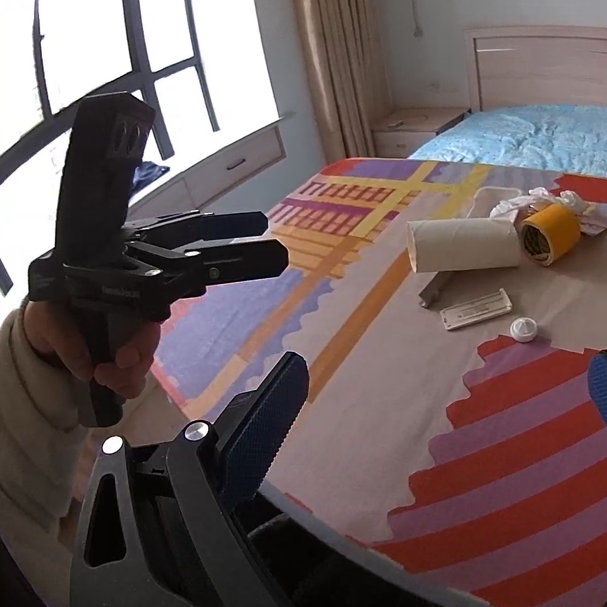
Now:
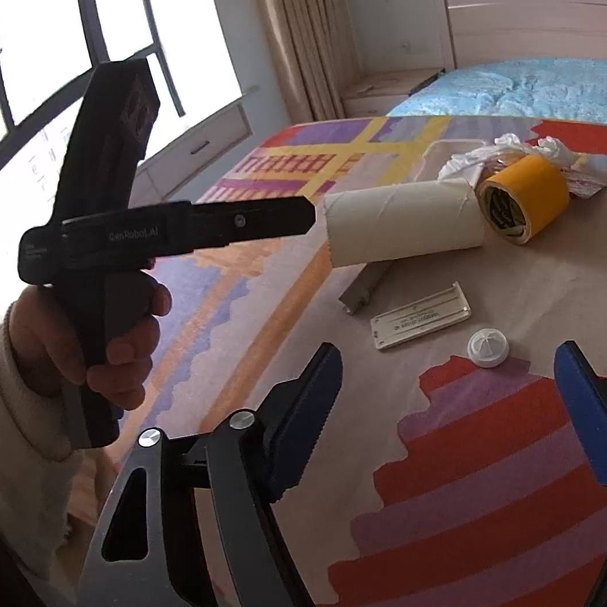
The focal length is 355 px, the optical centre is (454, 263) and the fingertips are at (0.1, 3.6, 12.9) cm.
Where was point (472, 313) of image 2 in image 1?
[512, 308]
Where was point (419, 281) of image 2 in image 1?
[474, 286]
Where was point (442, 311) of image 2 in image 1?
[492, 306]
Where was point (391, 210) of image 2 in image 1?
[459, 236]
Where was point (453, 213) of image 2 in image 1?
[500, 241]
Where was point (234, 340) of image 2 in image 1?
[325, 323]
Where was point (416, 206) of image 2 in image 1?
[476, 235]
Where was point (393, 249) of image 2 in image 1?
[459, 264]
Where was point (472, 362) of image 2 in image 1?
[513, 338]
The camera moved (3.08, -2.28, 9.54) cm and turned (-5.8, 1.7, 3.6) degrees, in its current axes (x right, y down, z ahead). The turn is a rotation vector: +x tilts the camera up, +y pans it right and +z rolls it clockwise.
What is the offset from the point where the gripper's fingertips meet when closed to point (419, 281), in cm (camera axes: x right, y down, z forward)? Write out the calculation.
In image 1: (474, 286)
Lens distortion: small
With the camera's turn undone = (474, 286) rotated by (5.8, -1.7, -3.6) degrees = (464, 249)
Shift in x = 464 - 419 = 45 px
Pixels from centre = 464 - 454 = 10 px
Depth = (focal length · move right - pixels from centre · move ahead) / shift = (355 · 3.08 - 10 · 9.54) / 45 = (1093.4 - 95.4) / 45 = 998 / 45 = 22.2 cm
Right of the camera = (x - centre x) · depth / focal length = (419 - 454) · 22.2 / 355 = -2.2 cm
Down from the camera = (y - centre y) · depth / focal length = (281 - 263) · 22.2 / 355 = 1.1 cm
Offset = (right, down, depth) - fingertips = (-2.2, 1.1, 22.2) - (0.1, 3.6, 12.9) = (-2.3, -2.5, 9.3) cm
Would closing now pinch that exact spot? no
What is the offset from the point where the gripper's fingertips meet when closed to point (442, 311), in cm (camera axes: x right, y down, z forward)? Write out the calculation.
In image 1: (492, 306)
Lens distortion: small
With the camera's turn undone = (492, 306) rotated by (5.8, -1.7, -3.6) degrees = (483, 268)
Shift in y = 268 - 311 = -43 px
Pixels from centre = 268 - 263 = 5 px
Depth = (focal length · move down - pixels from centre · move ahead) / shift = (355 · (-2.28) - 5 · 9.54) / (-43) = (-809.4 - 47.7) / (-43) = -857.1 / (-43) = 19.9 cm
Right of the camera = (x - centre x) · depth / focal length = (442 - 454) · 19.9 / 355 = -0.7 cm
Down from the camera = (y - centre y) · depth / focal length = (311 - 263) · 19.9 / 355 = 2.7 cm
Offset = (right, down, depth) - fingertips = (-0.7, 2.7, 19.9) - (0.1, 3.6, 12.9) = (-0.8, -0.9, 7.0) cm
Would closing now pinch that exact spot? no
